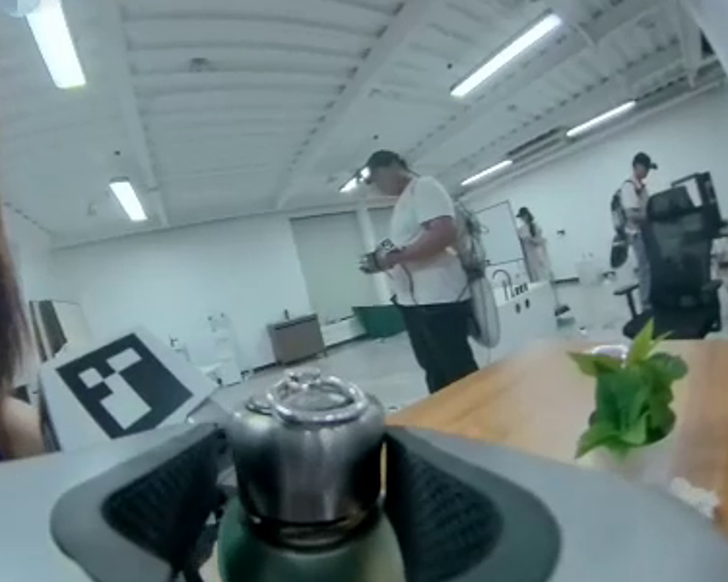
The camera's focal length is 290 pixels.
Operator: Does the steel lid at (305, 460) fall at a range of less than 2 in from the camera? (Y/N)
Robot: N
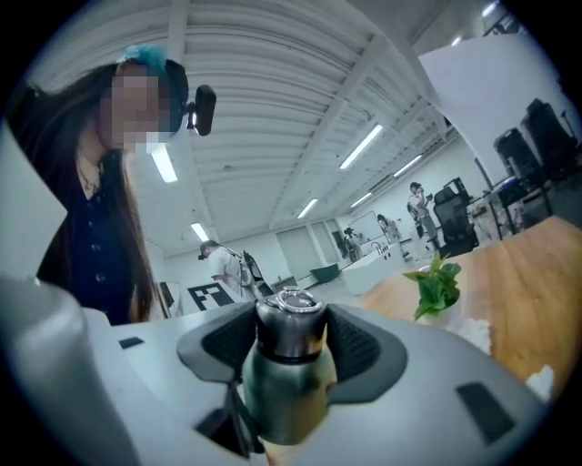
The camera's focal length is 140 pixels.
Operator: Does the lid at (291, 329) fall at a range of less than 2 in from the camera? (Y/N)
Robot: N
